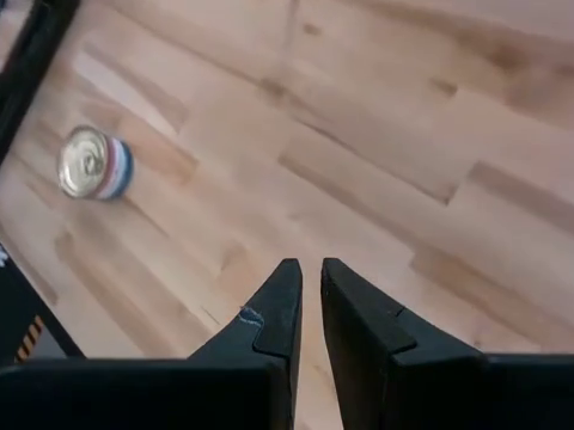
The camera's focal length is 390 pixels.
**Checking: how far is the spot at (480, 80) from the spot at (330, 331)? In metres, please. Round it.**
0.29 metres

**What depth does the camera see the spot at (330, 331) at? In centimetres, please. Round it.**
9 centimetres

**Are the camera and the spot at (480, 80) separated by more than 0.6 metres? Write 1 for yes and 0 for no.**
0

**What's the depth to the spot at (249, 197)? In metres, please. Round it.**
0.39 metres

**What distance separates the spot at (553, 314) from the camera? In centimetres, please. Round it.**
27 centimetres

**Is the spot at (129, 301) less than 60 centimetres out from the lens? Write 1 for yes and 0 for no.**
1

